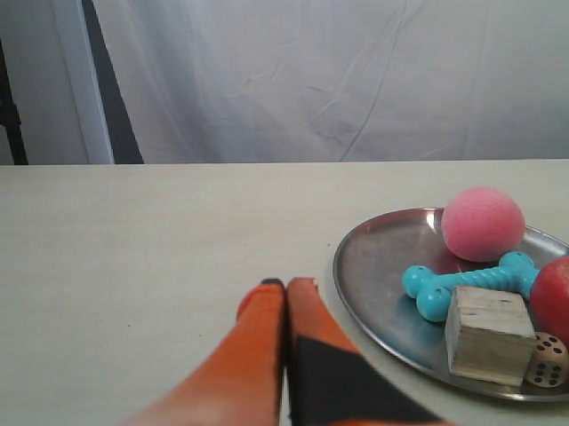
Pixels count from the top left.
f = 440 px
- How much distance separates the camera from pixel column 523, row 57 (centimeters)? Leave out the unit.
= 78.7
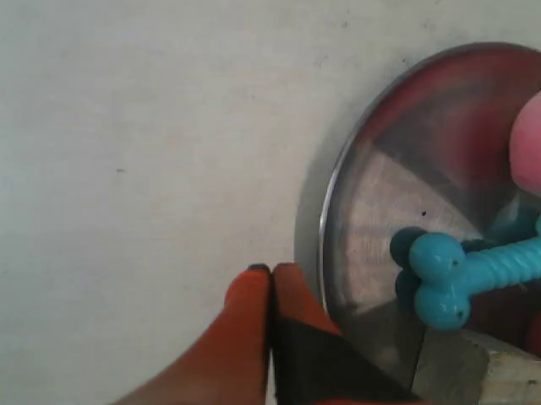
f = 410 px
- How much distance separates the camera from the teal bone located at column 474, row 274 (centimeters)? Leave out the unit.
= 24.3
